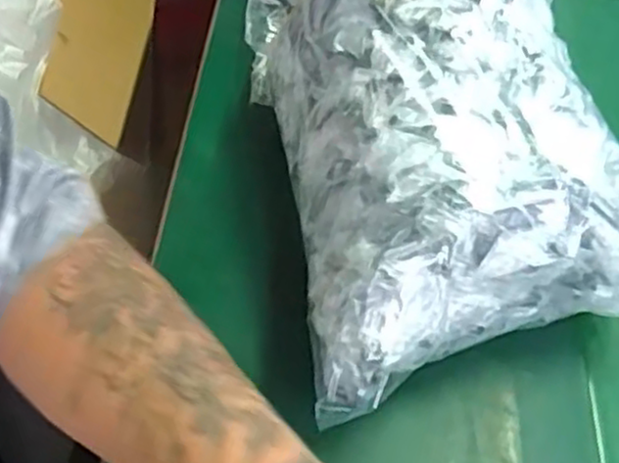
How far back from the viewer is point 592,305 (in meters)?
0.44

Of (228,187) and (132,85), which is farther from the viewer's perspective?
(132,85)

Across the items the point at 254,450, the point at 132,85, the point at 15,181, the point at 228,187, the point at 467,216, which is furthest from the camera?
the point at 132,85

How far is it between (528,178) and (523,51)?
8.7 cm

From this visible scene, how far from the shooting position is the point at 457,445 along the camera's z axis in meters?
0.46

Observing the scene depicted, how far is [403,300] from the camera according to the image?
1.301ft

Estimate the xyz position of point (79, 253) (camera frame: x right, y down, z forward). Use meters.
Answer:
(-0.113, 0.010, 0.359)

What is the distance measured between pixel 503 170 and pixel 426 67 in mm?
78

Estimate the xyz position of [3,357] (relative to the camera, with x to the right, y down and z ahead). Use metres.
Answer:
(-0.151, 0.061, 0.367)

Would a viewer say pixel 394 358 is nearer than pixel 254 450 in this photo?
No

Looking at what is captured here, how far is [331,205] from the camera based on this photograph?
443 mm

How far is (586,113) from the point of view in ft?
1.49

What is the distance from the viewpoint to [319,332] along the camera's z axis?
0.42m

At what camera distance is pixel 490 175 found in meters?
0.41

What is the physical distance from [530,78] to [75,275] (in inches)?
11.44

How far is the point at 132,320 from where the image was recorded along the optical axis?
0.35 meters

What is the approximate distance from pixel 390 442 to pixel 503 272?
133 mm

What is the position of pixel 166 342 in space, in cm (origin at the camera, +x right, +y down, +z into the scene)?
(-6.6, 5.0, 34.2)

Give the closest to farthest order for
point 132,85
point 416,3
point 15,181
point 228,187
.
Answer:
point 15,181
point 416,3
point 228,187
point 132,85

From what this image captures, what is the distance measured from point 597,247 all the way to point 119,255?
0.27m

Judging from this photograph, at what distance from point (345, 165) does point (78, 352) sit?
7.15 inches

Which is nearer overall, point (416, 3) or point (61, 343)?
point (61, 343)

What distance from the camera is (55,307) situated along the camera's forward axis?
351mm
